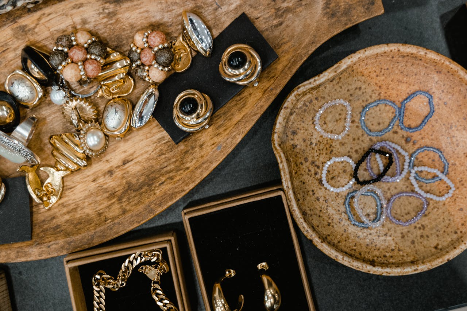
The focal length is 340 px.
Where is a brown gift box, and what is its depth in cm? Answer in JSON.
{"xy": [247, 249], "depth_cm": 21.2}
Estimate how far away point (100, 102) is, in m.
0.194
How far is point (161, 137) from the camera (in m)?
0.194
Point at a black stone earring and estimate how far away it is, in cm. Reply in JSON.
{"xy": [240, 65], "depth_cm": 17.6}
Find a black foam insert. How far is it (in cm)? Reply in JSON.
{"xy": [210, 74], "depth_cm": 18.8}
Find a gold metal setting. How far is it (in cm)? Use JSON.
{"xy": [195, 116], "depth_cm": 17.9}
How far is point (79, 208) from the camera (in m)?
0.197
